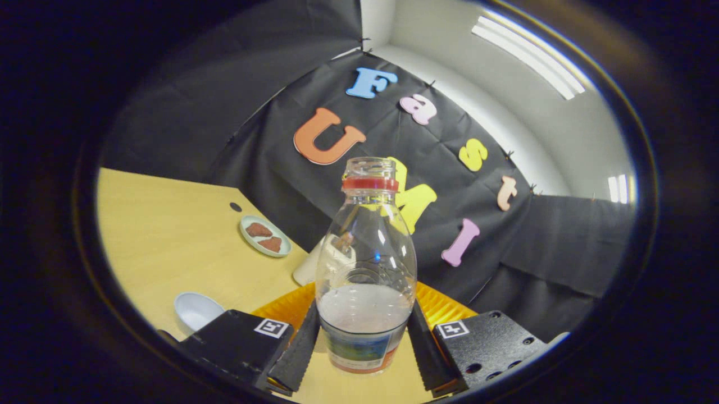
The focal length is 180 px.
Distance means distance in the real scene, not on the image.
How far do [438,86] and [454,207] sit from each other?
108.7cm

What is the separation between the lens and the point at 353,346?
3.20 inches

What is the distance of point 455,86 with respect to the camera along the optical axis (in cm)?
108.5

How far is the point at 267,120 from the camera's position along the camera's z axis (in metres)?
0.763

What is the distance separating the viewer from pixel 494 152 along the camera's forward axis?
103.4 cm

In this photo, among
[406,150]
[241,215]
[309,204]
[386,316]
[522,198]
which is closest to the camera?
[386,316]

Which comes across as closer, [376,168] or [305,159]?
[376,168]

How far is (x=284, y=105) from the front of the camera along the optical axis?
30.72 inches

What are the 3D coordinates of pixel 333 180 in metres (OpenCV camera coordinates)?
(-0.146, -0.147, 0.834)

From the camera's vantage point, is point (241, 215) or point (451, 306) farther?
point (241, 215)

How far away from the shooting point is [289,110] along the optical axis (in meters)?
0.789

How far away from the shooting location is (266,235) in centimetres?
57.7

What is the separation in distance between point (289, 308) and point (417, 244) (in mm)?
868

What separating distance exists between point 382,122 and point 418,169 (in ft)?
1.159

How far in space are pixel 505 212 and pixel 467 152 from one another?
55.4 centimetres

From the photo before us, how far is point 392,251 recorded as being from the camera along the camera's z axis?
9.1 centimetres

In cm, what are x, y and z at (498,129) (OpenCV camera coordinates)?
(112.7, -76.5, 110.9)
